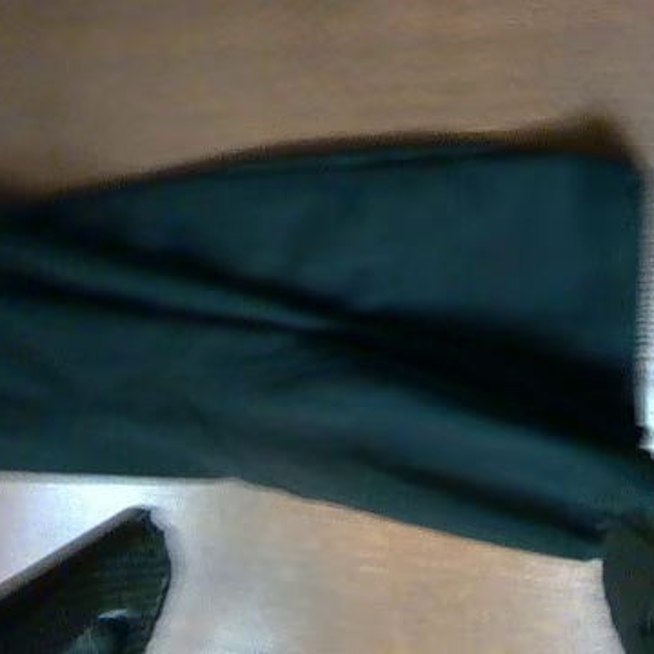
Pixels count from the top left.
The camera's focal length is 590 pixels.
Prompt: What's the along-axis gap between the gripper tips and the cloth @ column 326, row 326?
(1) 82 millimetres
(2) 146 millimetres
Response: (2) 146 millimetres

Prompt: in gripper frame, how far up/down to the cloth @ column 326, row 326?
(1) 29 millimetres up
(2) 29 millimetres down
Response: (2) 29 millimetres down

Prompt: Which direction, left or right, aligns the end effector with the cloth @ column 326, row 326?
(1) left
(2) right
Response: (1) left

